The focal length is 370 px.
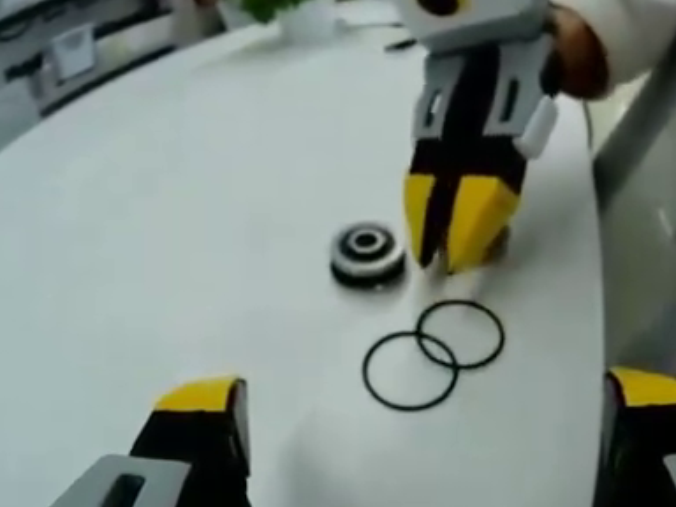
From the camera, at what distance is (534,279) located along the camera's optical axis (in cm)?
19.3

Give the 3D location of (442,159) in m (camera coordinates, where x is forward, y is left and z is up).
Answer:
(0.187, -0.054, 0.049)

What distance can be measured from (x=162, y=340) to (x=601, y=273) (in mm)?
261

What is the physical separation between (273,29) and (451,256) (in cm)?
121.1

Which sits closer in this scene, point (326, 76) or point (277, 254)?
point (277, 254)

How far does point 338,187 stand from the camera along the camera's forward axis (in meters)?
0.290

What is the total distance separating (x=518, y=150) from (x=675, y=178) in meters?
0.161

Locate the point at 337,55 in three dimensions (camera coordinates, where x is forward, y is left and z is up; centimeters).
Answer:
(64.7, 1.5, 37.4)

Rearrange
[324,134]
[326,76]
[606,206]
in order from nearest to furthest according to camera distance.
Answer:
[606,206] < [324,134] < [326,76]

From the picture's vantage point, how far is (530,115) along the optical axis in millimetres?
149

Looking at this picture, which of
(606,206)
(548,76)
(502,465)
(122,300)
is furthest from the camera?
(606,206)

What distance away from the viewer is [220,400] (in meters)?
0.098

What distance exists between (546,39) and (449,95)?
0.064 metres

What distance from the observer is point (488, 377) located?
0.511 feet

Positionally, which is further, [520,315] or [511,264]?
[511,264]

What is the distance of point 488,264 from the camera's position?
207 mm

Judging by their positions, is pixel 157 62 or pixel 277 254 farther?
pixel 157 62

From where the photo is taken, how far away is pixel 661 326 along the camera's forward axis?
0.167 metres

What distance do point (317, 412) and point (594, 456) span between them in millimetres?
121

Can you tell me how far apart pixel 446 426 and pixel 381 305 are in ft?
0.248

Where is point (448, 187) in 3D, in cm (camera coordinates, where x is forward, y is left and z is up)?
(18.9, -5.8, 3.5)

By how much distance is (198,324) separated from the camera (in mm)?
204

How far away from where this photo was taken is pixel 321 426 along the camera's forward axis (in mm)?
153
